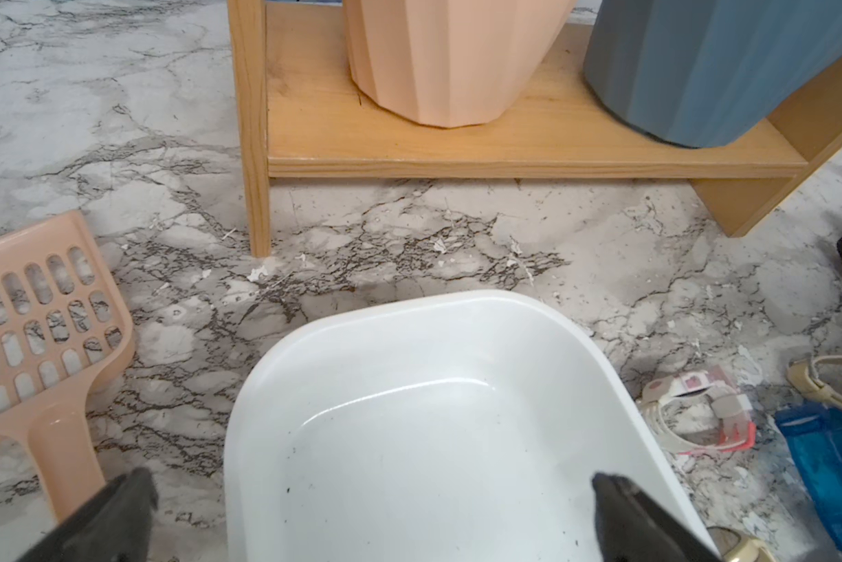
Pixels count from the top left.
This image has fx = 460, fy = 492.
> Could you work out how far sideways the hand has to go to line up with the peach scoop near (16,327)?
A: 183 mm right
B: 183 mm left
B: 183 mm left
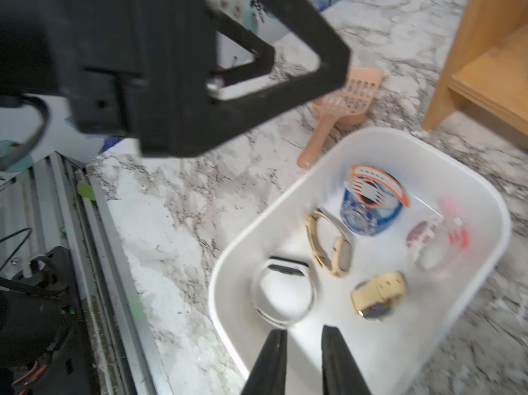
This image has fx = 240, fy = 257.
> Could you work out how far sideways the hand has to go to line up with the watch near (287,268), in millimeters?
11 mm left
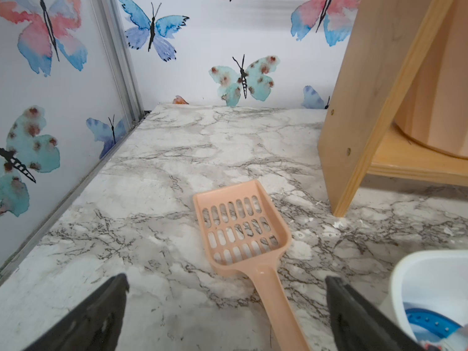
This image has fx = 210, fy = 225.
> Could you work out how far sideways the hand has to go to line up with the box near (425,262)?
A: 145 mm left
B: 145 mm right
B: 145 mm right
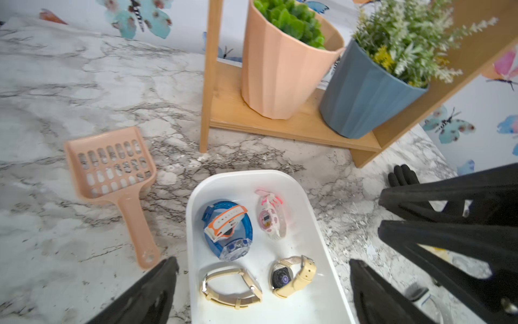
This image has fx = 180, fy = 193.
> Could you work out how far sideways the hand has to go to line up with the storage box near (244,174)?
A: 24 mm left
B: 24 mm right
A: 24 mm left
